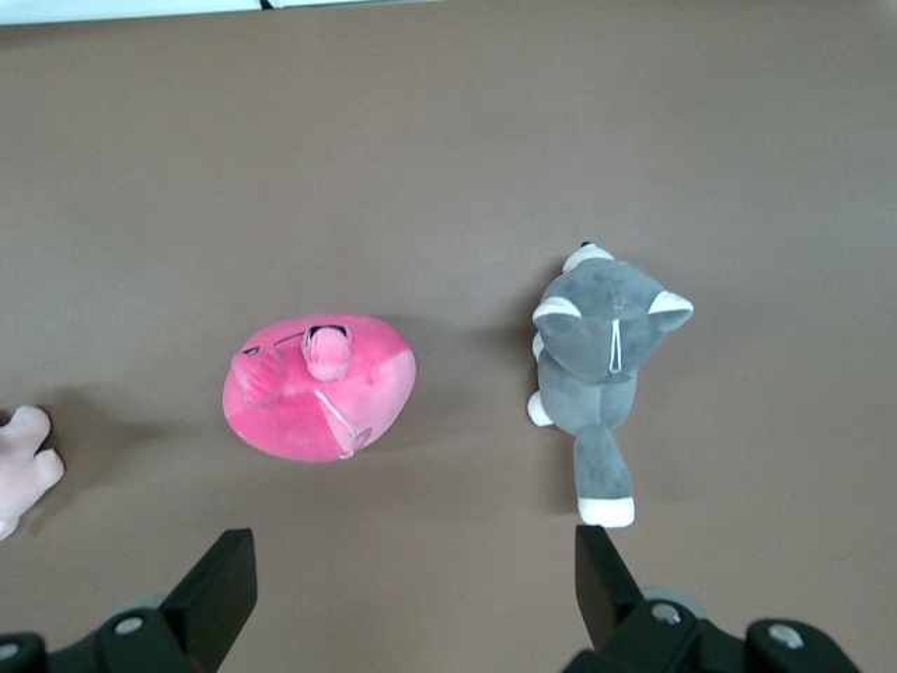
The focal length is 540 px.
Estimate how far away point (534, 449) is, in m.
0.62
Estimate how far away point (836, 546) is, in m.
0.62
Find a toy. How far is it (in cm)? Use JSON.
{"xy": [318, 384], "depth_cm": 46.0}
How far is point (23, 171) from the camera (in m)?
0.61
